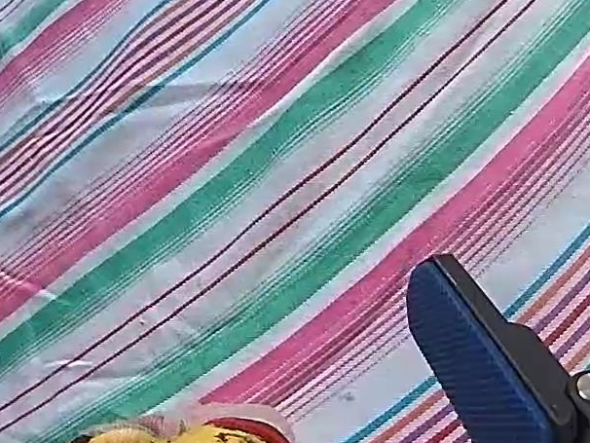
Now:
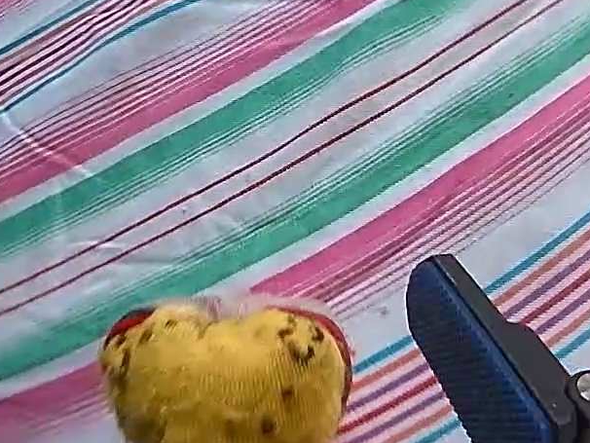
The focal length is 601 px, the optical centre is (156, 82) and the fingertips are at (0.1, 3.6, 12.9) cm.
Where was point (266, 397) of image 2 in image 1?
out of view
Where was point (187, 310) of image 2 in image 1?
[126, 433]
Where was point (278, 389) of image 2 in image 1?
out of view
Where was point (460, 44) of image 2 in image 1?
[398, 104]
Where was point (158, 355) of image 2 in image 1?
out of view
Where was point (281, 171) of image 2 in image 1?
[231, 271]
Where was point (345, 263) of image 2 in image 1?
[302, 356]
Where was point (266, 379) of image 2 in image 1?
out of view
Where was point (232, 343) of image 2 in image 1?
out of view
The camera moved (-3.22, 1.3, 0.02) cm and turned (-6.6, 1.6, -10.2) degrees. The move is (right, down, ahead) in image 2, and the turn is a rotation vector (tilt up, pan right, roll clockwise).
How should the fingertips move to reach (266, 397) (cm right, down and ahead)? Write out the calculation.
Same point in image 1: out of view, so can't triangulate
Estimated depth: about 10.9 cm
Right of the camera: about 2.2 cm
Down from the camera: about 6.4 cm
From the fingertips = (right, down, depth) - fingertips = (2.2, 6.4, 10.9) - (0.1, 3.6, 12.9) = (2.1, 2.8, -2.0) cm
Would closing now pinch that exact spot? no
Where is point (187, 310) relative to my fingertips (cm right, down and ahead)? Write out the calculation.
Same point in image 1: (126, 433)
Lens distortion: too large to triangulate
Estimated depth: about 13.2 cm
Right of the camera: about 0.7 cm
Down from the camera: about 5.3 cm
From the fingertips = (right, down, depth) - fingertips = (0.7, 5.3, 13.2) - (0.1, 3.6, 12.9) = (0.6, 1.7, 0.3) cm
Would closing now pinch that exact spot? maybe
